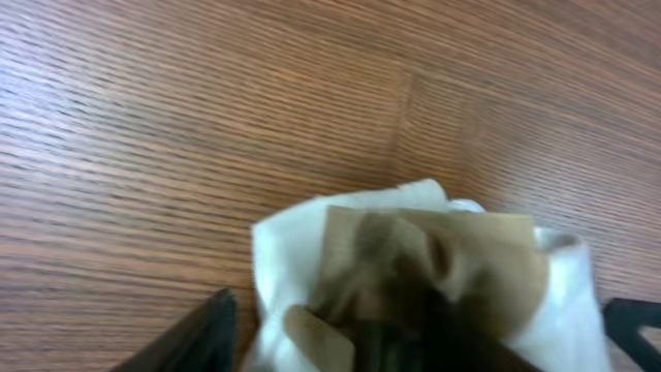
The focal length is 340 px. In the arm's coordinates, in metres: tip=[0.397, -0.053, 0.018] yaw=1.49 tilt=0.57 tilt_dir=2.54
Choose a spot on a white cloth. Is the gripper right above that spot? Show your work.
White cloth: at (290, 239)
Where the gripper would land: (312, 289)
Error right in the picture: about -0.006 m
Error up in the picture: about 0.016 m
Picture right, in the arm's axes = (cos(yaw), sin(yaw)) = (cos(1.49), sin(1.49)) = (0.081, 0.997)
Picture up, in the arm's axes = (-sin(yaw), cos(yaw)) = (-0.997, 0.081)
Move = error right * picture right + error up * picture up = -0.006 * (0.081, 0.997) + 0.016 * (-0.997, 0.081) = (-0.016, -0.005) m
New position = tip + move = (0.397, -0.053) + (-0.016, -0.005) = (0.381, -0.058) m
Distance to move = sqrt((-0.016)^2 + (-0.005)^2) = 0.017 m
Lined up (within 0.02 m)? 0.017 < 0.02, so yes
